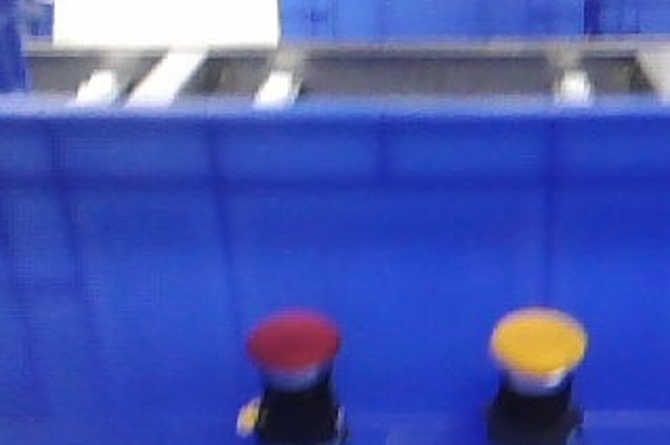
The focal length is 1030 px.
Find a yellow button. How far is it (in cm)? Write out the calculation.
Location: (538, 338)
Edge pixels: (494, 333), (585, 350)
Size in pixels = sqrt((585 - 494)^2 + (350 - 333)^2) = 93 px
True size: about 3.6 cm
Depth = focal length * true size / size in pixels = 1030 * 3.6 / 93 = 39.9 cm
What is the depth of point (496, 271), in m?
0.430
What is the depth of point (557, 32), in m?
1.180
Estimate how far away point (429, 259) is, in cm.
42.7
